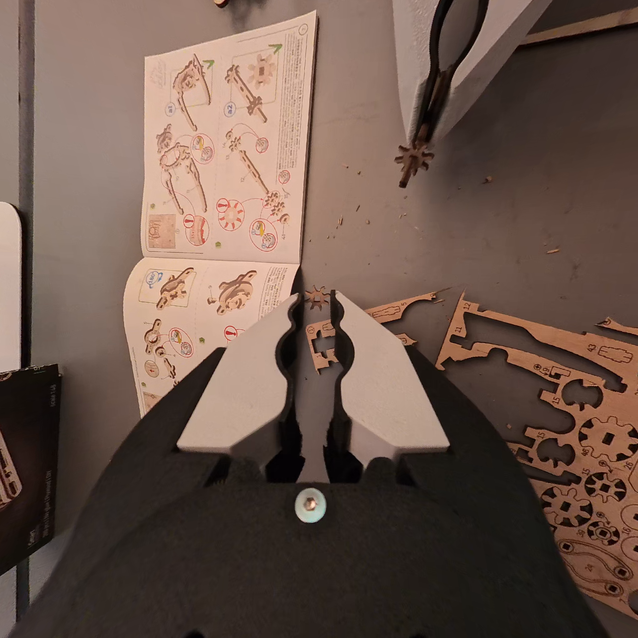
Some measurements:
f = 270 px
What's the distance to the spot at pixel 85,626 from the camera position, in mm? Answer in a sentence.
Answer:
Relative to the camera, the spot at pixel 85,626 sits at a depth of 38 millimeters.
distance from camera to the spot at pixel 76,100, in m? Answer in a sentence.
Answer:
The spot at pixel 76,100 sits 0.24 meters from the camera.
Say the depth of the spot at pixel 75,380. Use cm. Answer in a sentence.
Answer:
The spot at pixel 75,380 is at a depth of 26 centimeters.
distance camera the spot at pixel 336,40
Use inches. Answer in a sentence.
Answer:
The range from the camera to the spot at pixel 336,40 is 6 inches.
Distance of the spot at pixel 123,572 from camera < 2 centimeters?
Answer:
Nope.
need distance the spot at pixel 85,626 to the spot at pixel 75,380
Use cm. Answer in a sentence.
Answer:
As the crow flies, the spot at pixel 85,626 to the spot at pixel 75,380 is 31 centimeters.
